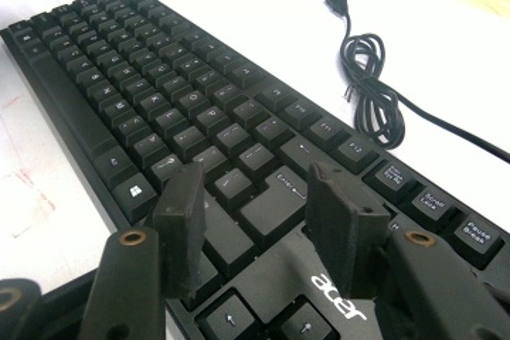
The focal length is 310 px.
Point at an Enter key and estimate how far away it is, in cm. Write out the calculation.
Position in the image: (272, 214)
Edge pixels: (249, 233), (303, 180)
Apparent size = √((303 − 249)² + (233 − 180)²) = 76 px
Actual size ≈ 3.6 cm
Distance from the camera = focal length × actual size ÷ apparent size = 310 × 3.6 ÷ 76 = 14.7 cm
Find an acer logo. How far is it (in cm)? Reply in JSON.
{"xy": [344, 306], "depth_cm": 11.5}
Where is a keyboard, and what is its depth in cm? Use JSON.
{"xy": [159, 102], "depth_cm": 18.2}
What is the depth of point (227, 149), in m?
0.16
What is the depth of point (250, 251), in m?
0.13
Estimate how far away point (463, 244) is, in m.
0.12
